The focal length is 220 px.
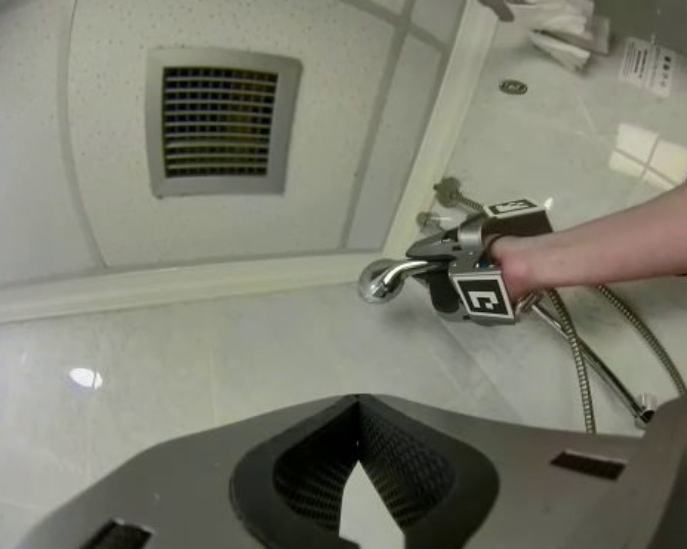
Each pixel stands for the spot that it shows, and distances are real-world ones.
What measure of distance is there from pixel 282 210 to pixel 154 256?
306mm

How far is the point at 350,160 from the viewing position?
0.477 meters

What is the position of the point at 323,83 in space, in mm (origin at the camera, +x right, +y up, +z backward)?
(-41, 359, -349)

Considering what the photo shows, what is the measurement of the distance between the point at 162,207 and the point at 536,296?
71.9 cm

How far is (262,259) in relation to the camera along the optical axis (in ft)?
1.782

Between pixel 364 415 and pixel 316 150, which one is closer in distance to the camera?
pixel 364 415

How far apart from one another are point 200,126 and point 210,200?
14.3 cm

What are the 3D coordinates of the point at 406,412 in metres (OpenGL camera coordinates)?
(0.027, -0.061, -0.086)

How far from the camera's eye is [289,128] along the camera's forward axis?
14.97 inches

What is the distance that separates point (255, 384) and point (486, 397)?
0.485 metres

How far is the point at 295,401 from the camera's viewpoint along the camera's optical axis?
1.123ft

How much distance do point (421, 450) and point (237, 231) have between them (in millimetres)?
512

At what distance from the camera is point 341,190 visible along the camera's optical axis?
0.517 metres

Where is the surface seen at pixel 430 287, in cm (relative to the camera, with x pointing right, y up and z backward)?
(12.2, -1.8, -30.1)

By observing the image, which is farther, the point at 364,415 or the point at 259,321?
the point at 259,321

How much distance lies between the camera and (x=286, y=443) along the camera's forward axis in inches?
2.50

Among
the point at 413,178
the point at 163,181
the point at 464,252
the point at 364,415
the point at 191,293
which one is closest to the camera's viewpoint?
the point at 364,415

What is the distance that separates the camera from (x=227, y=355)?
0.381 m

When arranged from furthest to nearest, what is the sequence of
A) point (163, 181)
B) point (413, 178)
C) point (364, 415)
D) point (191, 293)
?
point (413, 178), point (191, 293), point (163, 181), point (364, 415)

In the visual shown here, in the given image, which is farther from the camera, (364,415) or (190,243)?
(190,243)

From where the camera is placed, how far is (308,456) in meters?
0.066

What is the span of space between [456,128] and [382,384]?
61.4cm

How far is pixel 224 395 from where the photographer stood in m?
0.321
